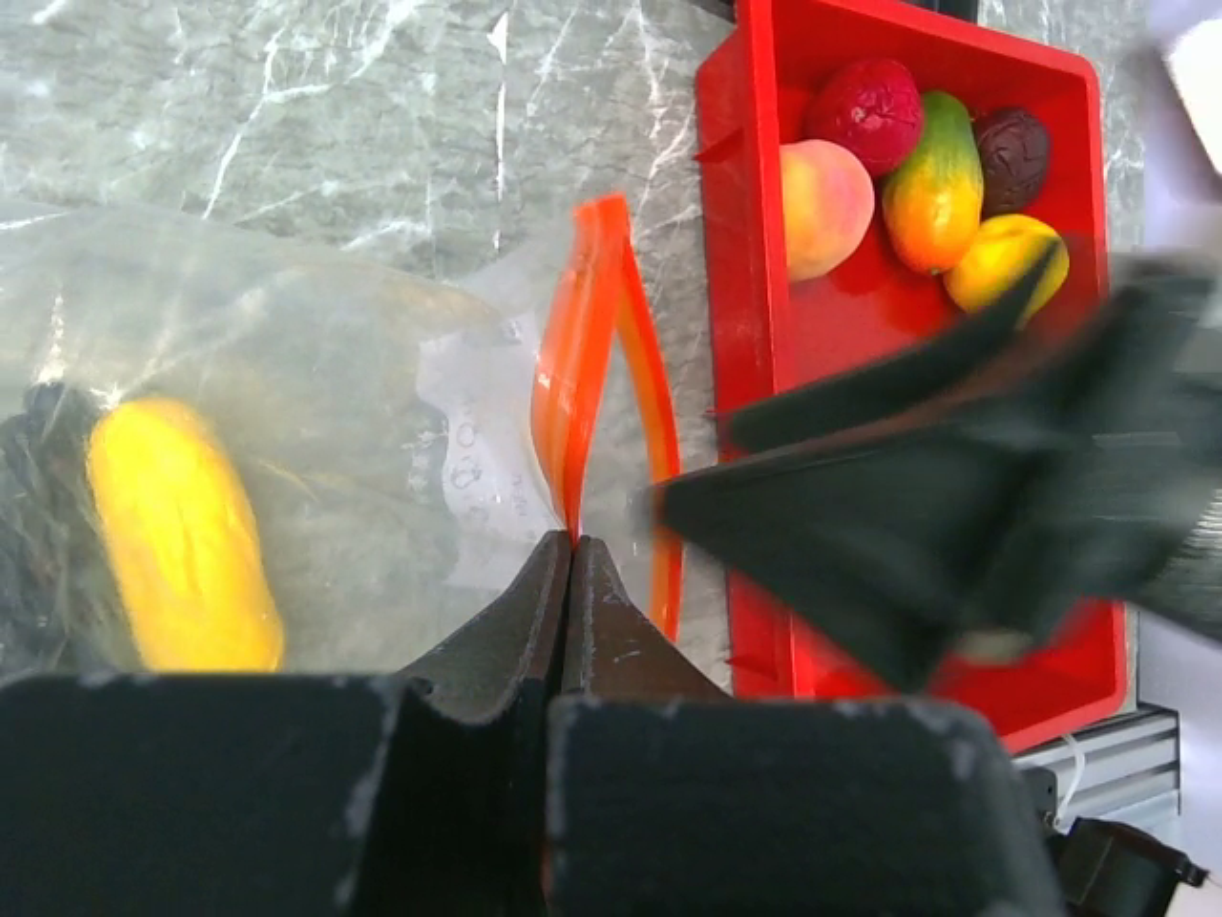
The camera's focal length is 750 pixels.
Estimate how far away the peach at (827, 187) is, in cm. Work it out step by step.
Real span ≈ 6.7 cm
Opposite edges: (825, 141), (832, 269)
Apparent span = √((832 − 825)² + (269 − 141)²) = 128 px
Depth = focal length × real span / apparent span = 750 × 6.7 / 128 = 39.3 cm
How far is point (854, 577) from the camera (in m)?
0.172
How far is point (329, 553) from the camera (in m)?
0.342
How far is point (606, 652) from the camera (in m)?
0.087
